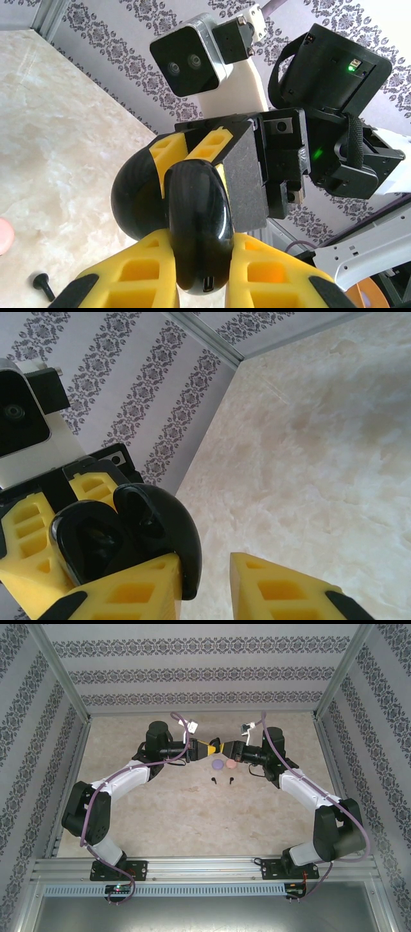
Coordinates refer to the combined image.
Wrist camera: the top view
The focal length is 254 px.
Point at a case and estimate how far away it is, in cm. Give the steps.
Location: (196, 221)
Endpoints: (192, 158), (209, 290)
Size in the image = sqrt((209 - 192)^2 + (290 - 158)^2) = 133 px
Actual size: about 4.1 cm
Distance = focal length * actual size / size in the image = 254 * 4.1 / 133 = 7.8 cm
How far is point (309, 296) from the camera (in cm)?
5.5
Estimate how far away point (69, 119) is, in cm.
47.7
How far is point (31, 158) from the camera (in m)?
0.371
